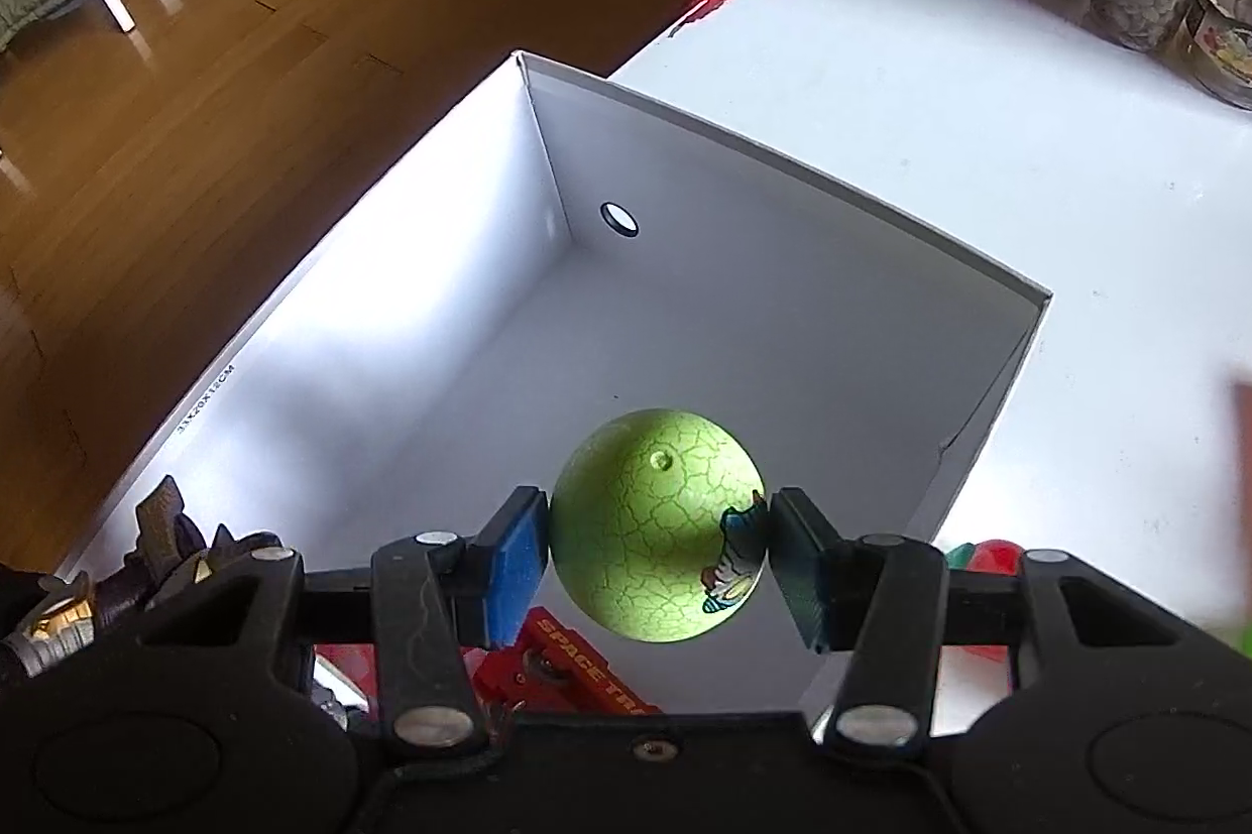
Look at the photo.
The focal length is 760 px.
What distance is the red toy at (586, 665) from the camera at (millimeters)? 230 mm.
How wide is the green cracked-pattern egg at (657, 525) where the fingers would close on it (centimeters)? 3.8 cm.
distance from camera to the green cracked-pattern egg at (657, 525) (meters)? 0.119 m.
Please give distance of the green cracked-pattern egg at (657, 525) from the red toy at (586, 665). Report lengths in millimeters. 137 mm.
